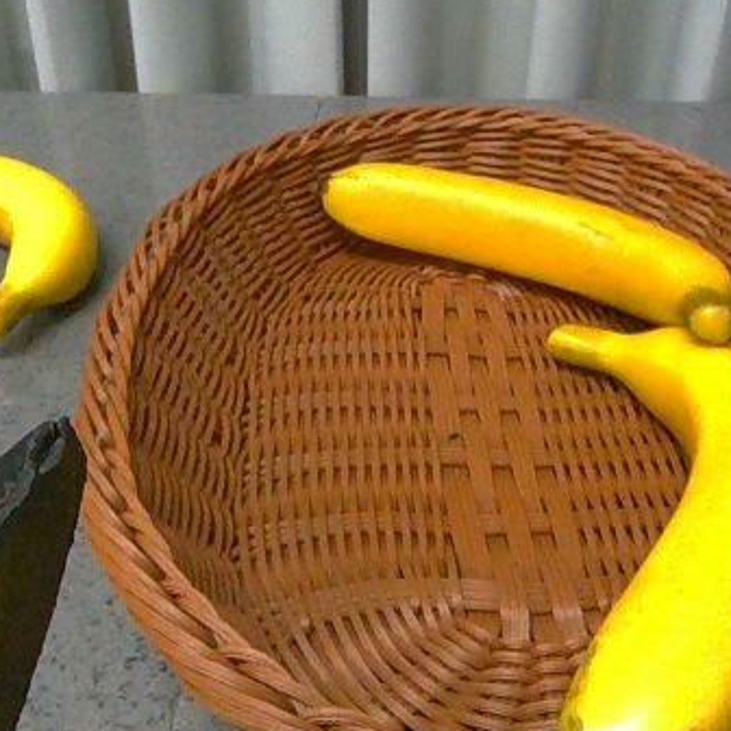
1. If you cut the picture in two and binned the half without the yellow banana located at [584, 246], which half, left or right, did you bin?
left
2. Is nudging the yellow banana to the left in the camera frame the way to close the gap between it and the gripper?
yes
